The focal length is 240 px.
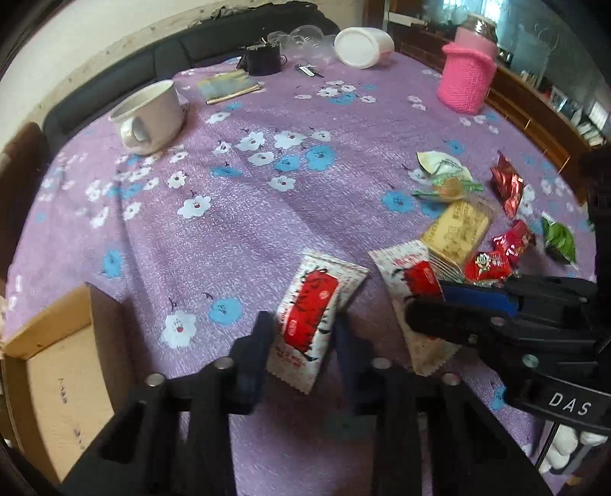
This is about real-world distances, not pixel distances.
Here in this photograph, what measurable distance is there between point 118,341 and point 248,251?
0.102 meters

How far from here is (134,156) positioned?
0.674 ft

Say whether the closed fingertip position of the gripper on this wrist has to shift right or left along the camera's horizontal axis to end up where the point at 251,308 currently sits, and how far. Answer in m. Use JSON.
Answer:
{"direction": "left", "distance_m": 0.029}

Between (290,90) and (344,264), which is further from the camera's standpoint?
(290,90)

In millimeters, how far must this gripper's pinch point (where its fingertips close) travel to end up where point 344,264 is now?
39

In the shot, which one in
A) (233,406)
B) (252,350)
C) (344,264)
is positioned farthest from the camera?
(344,264)

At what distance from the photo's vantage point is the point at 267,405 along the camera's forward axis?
0.104 metres

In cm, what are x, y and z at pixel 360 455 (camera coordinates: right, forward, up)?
(3.0, 8.9, -10.4)

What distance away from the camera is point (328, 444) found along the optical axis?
9.3 cm

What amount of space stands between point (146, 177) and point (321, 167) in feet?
0.547

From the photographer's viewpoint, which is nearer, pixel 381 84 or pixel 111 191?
pixel 111 191

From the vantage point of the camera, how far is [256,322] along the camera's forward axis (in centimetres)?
10.6

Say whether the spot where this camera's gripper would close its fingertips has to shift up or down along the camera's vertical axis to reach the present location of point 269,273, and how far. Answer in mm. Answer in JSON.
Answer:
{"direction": "up", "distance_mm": 26}

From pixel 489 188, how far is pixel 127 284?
0.326m

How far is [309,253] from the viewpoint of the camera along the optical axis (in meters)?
0.138

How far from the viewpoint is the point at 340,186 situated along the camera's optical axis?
167 mm

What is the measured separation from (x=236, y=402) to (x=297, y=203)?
5.09 inches

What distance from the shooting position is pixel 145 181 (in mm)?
179

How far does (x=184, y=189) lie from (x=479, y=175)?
0.916 ft

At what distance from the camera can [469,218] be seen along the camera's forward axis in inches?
5.63

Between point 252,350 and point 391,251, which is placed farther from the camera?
point 391,251

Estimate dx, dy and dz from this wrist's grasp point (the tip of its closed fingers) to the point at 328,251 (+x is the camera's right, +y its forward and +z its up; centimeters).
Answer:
(1.6, 1.1, 3.9)

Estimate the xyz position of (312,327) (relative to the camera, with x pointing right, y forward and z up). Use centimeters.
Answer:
(0.4, 11.0, -3.3)

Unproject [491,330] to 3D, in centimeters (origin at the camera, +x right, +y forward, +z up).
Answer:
(7.4, 6.7, -2.9)

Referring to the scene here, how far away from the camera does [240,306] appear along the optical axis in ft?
0.421

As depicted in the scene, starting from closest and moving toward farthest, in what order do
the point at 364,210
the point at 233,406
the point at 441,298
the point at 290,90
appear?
the point at 233,406
the point at 441,298
the point at 364,210
the point at 290,90

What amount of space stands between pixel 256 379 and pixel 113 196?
22.4 centimetres
